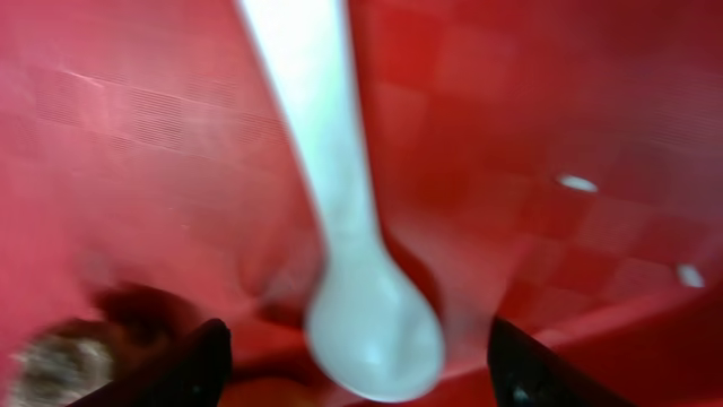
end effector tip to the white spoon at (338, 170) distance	45 mm
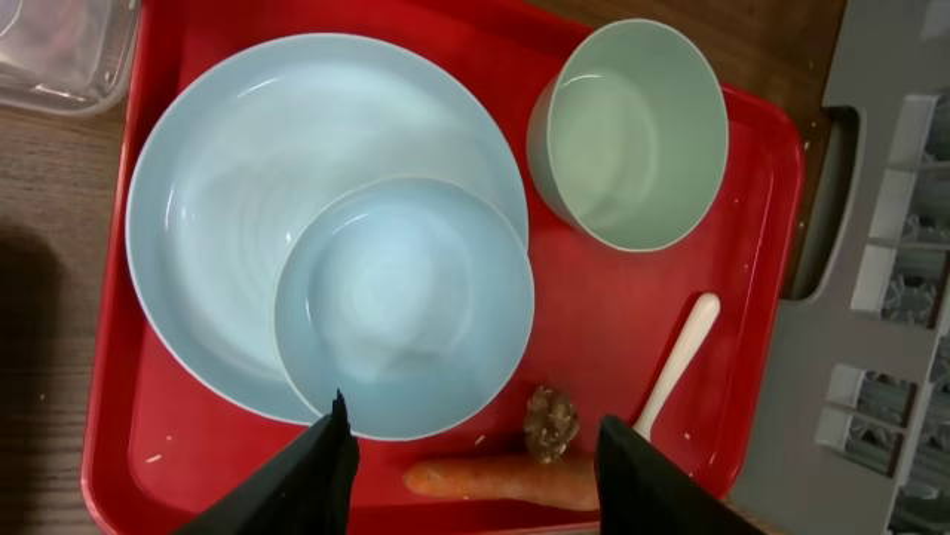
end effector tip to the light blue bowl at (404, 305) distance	172 mm
